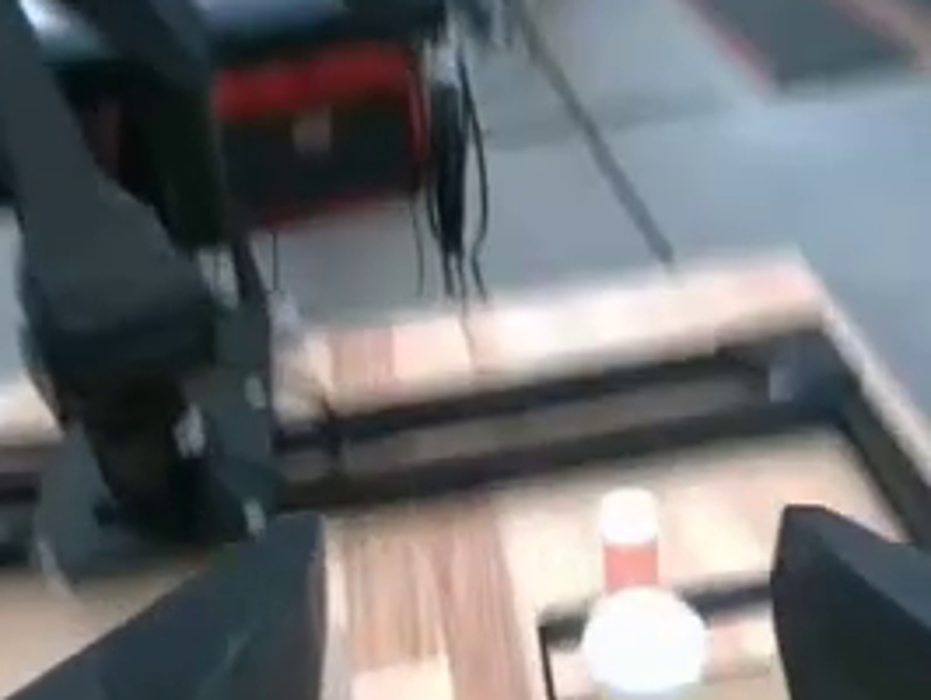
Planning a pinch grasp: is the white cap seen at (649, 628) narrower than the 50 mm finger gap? Yes.
